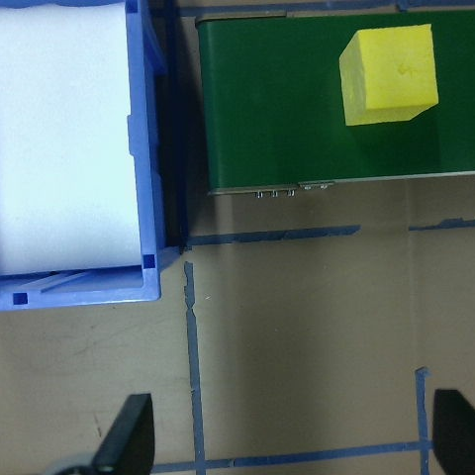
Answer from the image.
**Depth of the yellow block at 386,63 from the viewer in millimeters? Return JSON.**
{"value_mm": 349}

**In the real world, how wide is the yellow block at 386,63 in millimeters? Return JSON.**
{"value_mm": 74}

